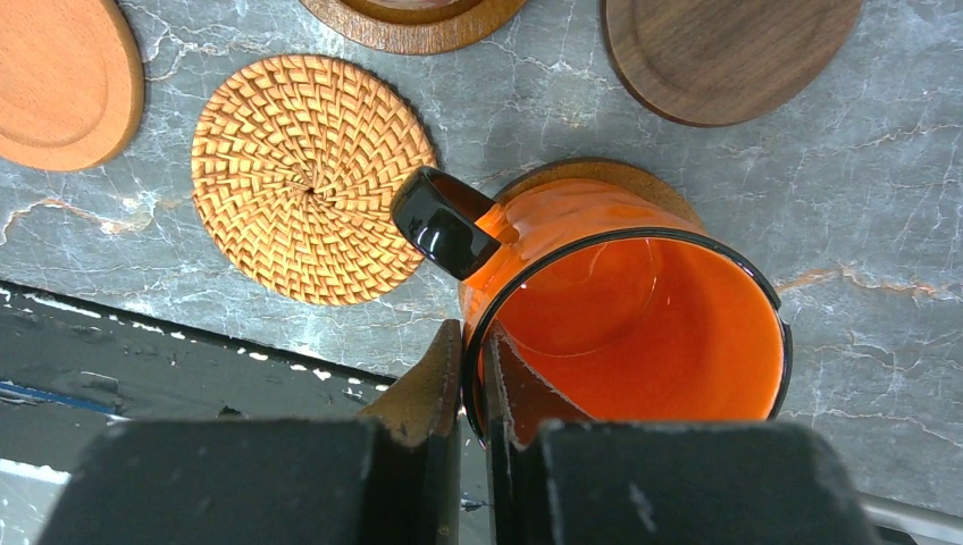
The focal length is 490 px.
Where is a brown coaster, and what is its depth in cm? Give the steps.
Location: (312, 144)
Edge pixels: (294, 298), (326, 58)
Apparent span = sqrt((326 - 294)^2 + (298 - 58)^2) = 242 px
Actual span: about 10.6 cm
Depth = focal length * actual span / apparent span = 490 * 10.6 / 242 = 21.5 cm
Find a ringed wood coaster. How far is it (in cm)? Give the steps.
Location: (717, 59)
Edge pixels: (613, 63), (828, 63)
Apparent span = 828 - 613 = 215 px
Actual span: about 7.8 cm
Depth = focal length * actual span / apparent span = 490 * 7.8 / 215 = 17.8 cm
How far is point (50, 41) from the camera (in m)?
0.19
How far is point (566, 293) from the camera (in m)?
0.19
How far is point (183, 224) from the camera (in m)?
0.22
